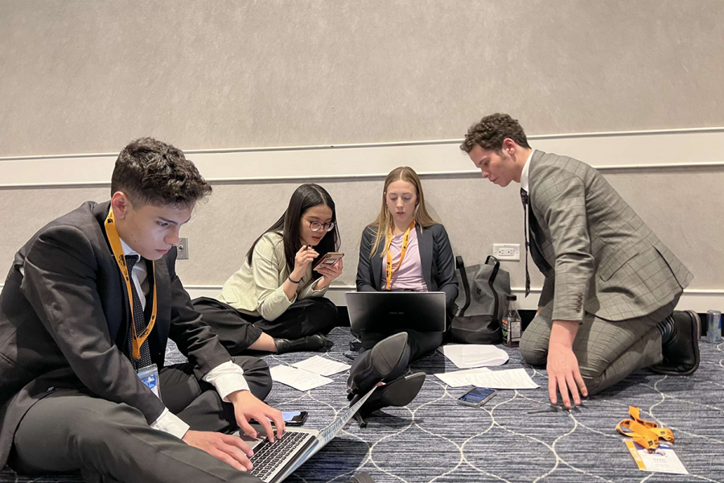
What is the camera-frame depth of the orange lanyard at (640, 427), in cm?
180.4
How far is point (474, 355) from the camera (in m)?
2.779
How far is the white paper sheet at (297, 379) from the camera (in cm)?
253.7
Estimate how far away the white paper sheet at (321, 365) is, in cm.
272.1
